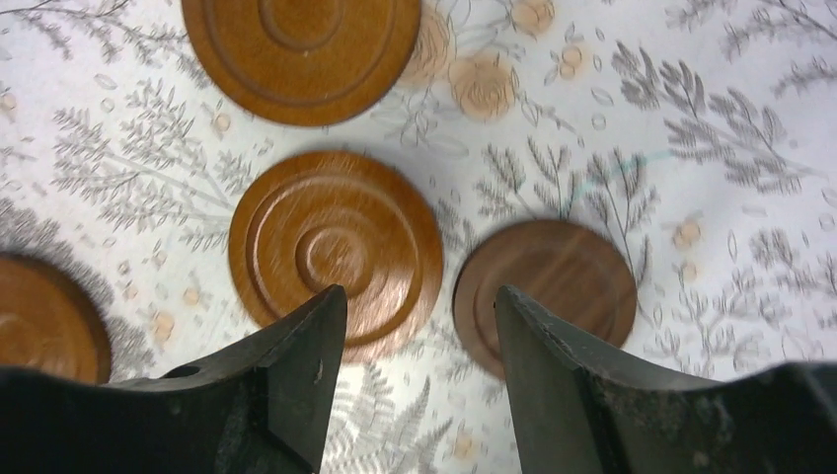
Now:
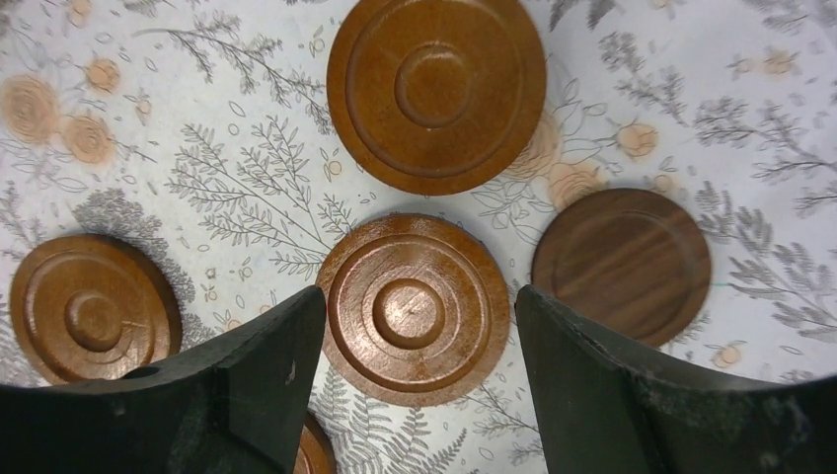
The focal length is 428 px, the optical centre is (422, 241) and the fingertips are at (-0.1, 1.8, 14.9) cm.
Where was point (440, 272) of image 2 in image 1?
[356, 208]
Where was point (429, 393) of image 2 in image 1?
[376, 343]
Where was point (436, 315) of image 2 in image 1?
[364, 256]
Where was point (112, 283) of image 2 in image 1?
[21, 302]
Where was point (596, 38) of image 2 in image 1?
out of view
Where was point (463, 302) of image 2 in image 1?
[388, 236]
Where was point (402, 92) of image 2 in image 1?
[269, 19]
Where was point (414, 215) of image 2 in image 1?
[315, 153]
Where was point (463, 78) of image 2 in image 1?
out of view
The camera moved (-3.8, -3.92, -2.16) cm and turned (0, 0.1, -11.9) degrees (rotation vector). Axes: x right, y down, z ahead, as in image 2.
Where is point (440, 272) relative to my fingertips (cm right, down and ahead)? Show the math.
Match in image 1: (356, 208)
Lens distortion: small
Corrected for the turn = (356, 208) rotated by (0, -0.1, 11.9) degrees = (363, 195)
Shift in x = 363 - 440 = -77 px
Pixels from centre = 363 - 422 = -59 px
Depth = (focal length * move right - pixels from centre * move ahead) / shift = (428 * (-3.8) - (-59) * (-2.16)) / (-77) = (-1626.4 - 127.44) / (-77) = -1753.84 / (-77) = 22.8 cm
Right of the camera = (x - centre x) * depth / focal length = (440 - 422) * 22.8 / 428 = 1.0 cm
Down from the camera = (y - centre y) * depth / focal length = (272 - 241) * 22.8 / 428 = 1.7 cm
From the fingertips = (right, down, depth) - fingertips = (1.0, 1.7, 22.8) - (-0.1, 1.8, 14.9) = (1.1, -0.1, 7.9) cm
Between the fingers? no
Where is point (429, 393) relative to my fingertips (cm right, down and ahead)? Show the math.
Match in image 1: (376, 343)
Lens distortion: small
Corrected for the turn = (376, 343) rotated by (0, -0.1, 11.9) degrees = (355, 331)
Shift in x = 355 - 429 = -74 px
Pixels from centre = 355 - 422 = -67 px
Depth = (focal length * move right - pixels from centre * move ahead) / shift = (428 * (-3.8) - (-67) * (-2.16)) / (-74) = (-1626.4 - 144.72) / (-74) = -1771.12 / (-74) = 23.9 cm
Right of the camera = (x - centre x) * depth / focal length = (429 - 422) * 23.9 / 428 = 0.4 cm
Down from the camera = (y - centre y) * depth / focal length = (393 - 241) * 23.9 / 428 = 8.5 cm
From the fingertips = (right, down, depth) - fingertips = (0.4, 8.5, 23.9) - (-0.1, 1.8, 14.9) = (0.5, 6.7, 9.0) cm
Between the fingers? no
